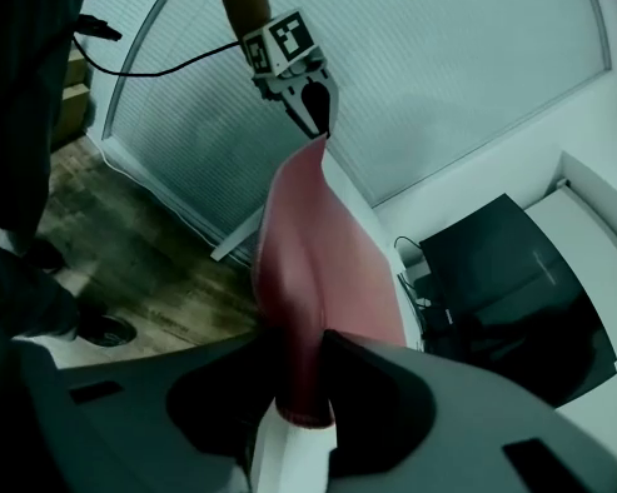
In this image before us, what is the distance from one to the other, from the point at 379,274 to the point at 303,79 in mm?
412

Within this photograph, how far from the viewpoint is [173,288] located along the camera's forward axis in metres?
0.740

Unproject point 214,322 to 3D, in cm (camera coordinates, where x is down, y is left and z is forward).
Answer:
(36.8, 45.3, 82.8)

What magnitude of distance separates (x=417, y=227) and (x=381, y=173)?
13.38 inches

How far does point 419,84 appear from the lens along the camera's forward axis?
1.401ft

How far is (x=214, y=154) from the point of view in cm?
67.6

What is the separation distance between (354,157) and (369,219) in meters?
0.229

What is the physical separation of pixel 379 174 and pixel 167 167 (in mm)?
926

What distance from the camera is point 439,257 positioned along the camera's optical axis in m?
0.571

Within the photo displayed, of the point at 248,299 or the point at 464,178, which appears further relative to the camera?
the point at 248,299

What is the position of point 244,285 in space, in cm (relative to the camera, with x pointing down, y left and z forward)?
(23.0, 37.1, 106.1)

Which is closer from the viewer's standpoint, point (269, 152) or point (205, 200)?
point (269, 152)

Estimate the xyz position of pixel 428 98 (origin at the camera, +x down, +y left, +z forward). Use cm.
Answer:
(-47.2, -38.5, 45.1)

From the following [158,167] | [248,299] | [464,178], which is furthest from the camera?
[248,299]

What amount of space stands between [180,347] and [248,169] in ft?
2.612

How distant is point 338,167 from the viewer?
24.84 inches

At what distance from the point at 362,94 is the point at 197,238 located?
990 millimetres

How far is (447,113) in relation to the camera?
0.471m

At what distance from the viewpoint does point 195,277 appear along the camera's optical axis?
2.786 feet

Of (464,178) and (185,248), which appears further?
(185,248)

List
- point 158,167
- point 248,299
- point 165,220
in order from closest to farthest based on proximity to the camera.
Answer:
point 158,167, point 165,220, point 248,299

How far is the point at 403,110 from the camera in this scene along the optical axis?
19.47 inches

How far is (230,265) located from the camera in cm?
104.5
